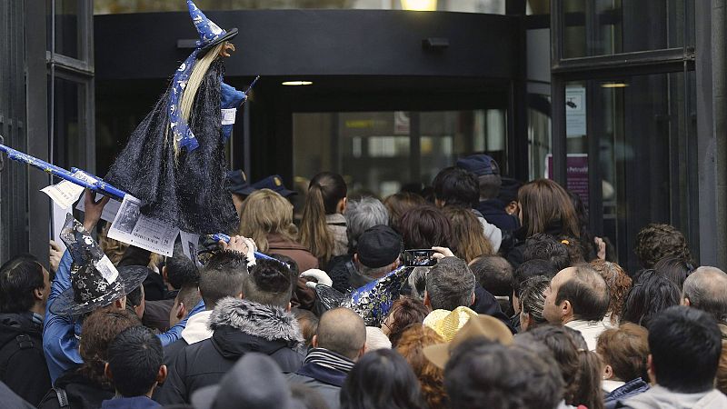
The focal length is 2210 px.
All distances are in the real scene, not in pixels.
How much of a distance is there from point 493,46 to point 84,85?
5749 mm

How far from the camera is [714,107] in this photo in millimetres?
17615

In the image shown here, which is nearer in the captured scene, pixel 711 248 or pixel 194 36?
pixel 711 248

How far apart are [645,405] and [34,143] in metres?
7.87

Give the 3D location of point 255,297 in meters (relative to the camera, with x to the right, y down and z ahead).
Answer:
(-0.53, 0.46, 10.78)

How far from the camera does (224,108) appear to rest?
460 inches

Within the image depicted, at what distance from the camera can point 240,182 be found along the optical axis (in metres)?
18.7

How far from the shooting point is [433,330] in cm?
900

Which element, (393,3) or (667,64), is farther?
(393,3)

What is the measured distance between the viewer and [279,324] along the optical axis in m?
9.82

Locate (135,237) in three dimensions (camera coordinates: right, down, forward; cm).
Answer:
(-114, 17, 1101)

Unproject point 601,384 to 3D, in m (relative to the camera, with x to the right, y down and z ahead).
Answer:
(0.87, 0.66, 8.07)

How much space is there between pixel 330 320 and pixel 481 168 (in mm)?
8493

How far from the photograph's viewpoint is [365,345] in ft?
31.8

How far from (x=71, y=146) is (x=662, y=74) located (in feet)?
16.8

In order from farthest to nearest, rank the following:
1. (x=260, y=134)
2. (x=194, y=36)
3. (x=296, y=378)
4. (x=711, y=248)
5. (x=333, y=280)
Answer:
1. (x=260, y=134)
2. (x=194, y=36)
3. (x=711, y=248)
4. (x=333, y=280)
5. (x=296, y=378)

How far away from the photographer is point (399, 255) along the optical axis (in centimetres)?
1357

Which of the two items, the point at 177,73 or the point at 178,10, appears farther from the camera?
the point at 178,10

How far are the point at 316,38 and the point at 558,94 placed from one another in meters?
2.52

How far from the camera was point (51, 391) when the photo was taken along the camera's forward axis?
31.6 feet

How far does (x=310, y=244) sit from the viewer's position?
638 inches

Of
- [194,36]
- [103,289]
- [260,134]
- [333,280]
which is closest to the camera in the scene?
[103,289]

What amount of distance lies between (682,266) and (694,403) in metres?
5.09
